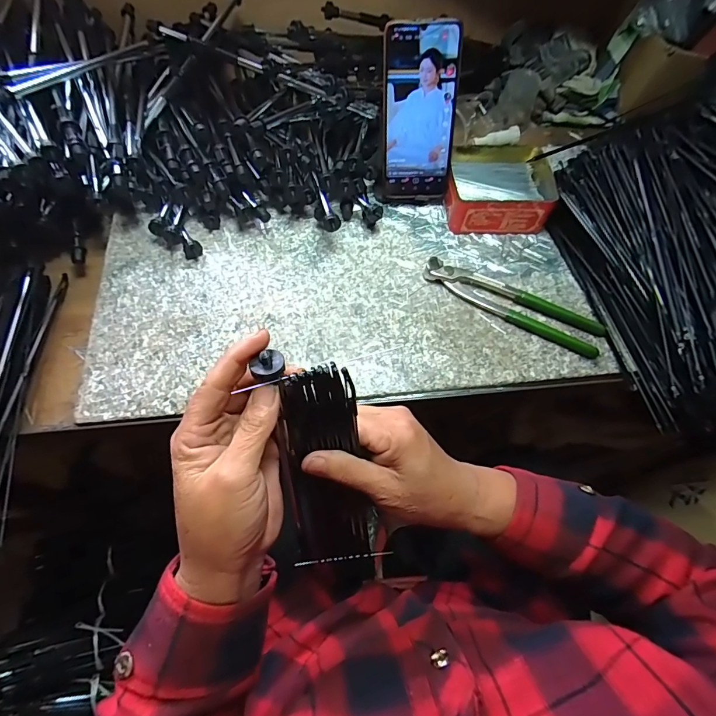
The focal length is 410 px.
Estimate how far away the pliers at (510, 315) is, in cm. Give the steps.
Edge pixels: (424, 272), (598, 350)
True size across the view ≈ 20.8 cm
Size in pixels = √((598 − 424)² + (350 − 272)²) = 191 px
Depth = focal length × true size ÷ size in pixels = 410 × 20.8 ÷ 191 = 44.6 cm
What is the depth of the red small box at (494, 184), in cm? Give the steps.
Edge pixels: (444, 196), (558, 196)
True size across the view ≈ 14.1 cm
Size in pixels = 558 − 444 = 114 px
Depth = focal length × true size ÷ size in pixels = 410 × 14.1 ÷ 114 = 50.7 cm
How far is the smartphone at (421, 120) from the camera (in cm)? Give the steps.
Edge pixels: (423, 21), (417, 201)
True size across the view ≈ 20.0 cm
Size in pixels = √((423 − 417)² + (201 − 21)²) = 180 px
Depth = focal length × true size ÷ size in pixels = 410 × 20.0 ÷ 180 = 45.6 cm
